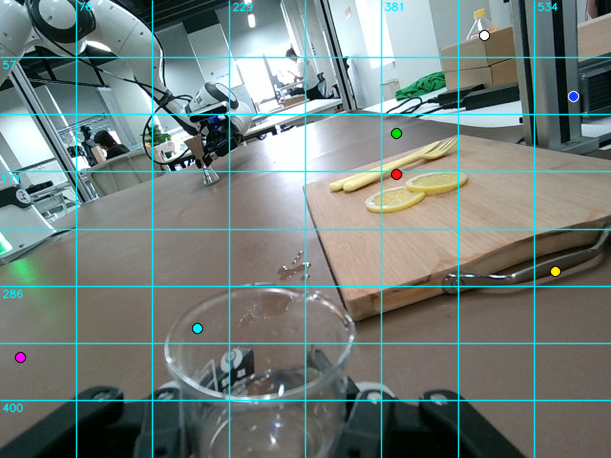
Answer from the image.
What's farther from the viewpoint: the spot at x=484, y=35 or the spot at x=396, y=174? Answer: The spot at x=484, y=35
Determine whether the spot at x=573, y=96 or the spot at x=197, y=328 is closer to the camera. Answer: The spot at x=197, y=328
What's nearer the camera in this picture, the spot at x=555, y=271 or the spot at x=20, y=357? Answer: The spot at x=555, y=271
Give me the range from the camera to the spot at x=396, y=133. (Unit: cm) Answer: Approximately 77.2cm
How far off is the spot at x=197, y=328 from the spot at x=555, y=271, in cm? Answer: Approximately 19.8cm
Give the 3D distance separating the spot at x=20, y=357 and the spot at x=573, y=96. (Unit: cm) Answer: Approximately 59.7cm
